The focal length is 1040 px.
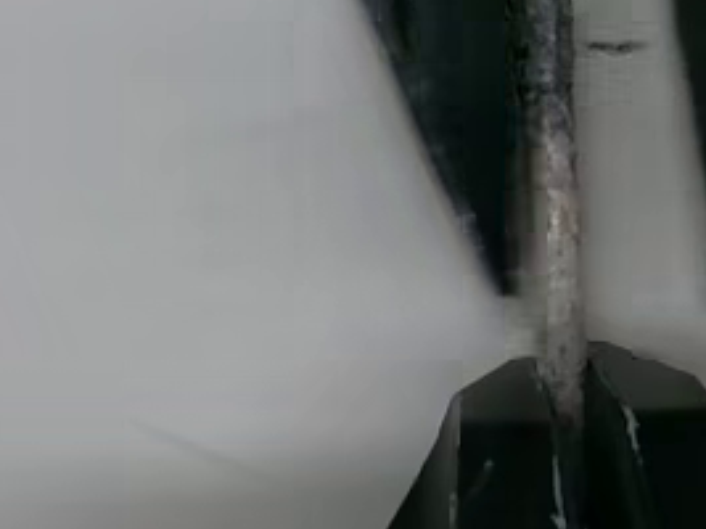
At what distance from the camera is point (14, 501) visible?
0.338ft

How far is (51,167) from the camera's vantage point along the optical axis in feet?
0.36

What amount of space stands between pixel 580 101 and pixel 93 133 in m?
0.05

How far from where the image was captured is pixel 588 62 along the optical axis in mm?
100

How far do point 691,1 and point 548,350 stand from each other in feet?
0.11

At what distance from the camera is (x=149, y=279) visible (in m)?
0.11

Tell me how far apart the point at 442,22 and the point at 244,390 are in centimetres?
4.0

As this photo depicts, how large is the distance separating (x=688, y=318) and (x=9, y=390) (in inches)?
2.64

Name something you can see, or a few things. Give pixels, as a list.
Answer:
- lace (543, 109)

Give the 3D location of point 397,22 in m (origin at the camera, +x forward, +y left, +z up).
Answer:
(0.089, -0.004, 0.021)

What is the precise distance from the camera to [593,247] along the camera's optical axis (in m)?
0.10

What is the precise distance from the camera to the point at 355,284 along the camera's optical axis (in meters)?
0.10

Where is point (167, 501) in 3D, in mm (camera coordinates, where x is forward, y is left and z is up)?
(101, 18, -23)

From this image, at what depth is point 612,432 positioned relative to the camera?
78 mm

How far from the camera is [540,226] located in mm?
93
